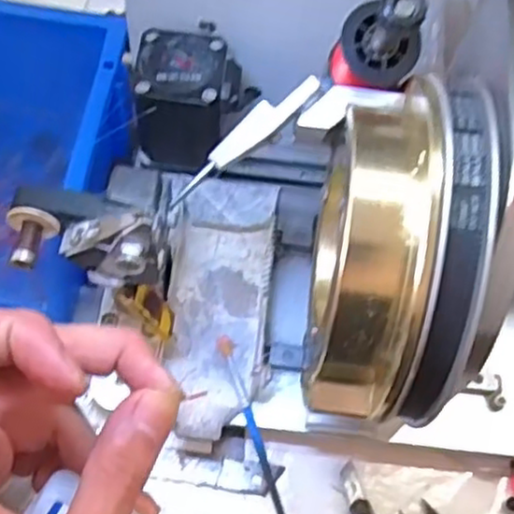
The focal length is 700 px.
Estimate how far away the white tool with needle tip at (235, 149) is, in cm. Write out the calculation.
Opposite edges: (170, 208), (316, 77)
Physical size ≈ 6.9 cm
Size in pixels = √((316 − 170)² + (208 − 77)²) = 196 px
Distance from the camera = focal length × physical size ÷ size in pixels = 700 × 6.9 ÷ 196 = 24.6 cm
